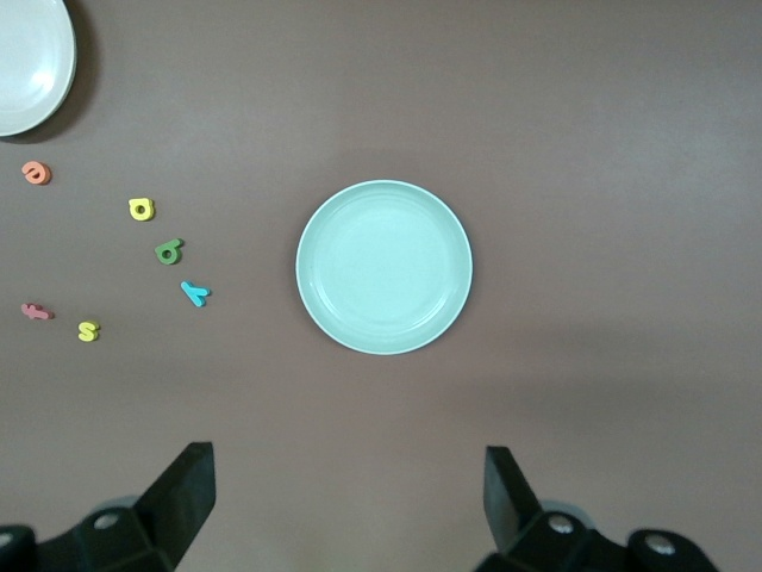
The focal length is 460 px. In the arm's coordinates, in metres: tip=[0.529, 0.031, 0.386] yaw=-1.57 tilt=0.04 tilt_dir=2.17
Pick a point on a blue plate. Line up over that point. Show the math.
Blue plate: pixel (385, 265)
Going straight down, the gripper lands at: (383, 292)
Gap right in the picture ≈ 0.002 m
Gap up in the picture ≈ 0.033 m
Picture right, in the arm's axes = (cos(yaw), sin(yaw)) = (cos(-1.57), sin(-1.57)) = (0.001, -1.000)
Picture up, in the arm's axes = (-sin(yaw), cos(yaw)) = (1.000, 0.001)
Move = gap right × picture right + gap up × picture up = 0.002 × (0.001, -1.000) + 0.033 × (1.000, 0.001) = (0.033, -0.002) m
New position = tip + move = (0.529, 0.031) + (0.033, -0.002) = (0.562, 0.029) m
Distance to move = √(0.033² + (-0.002)²) = 0.033 m
Lined up to begin with (within 0.02 m)? 0.033 ≥ 0.02, so no
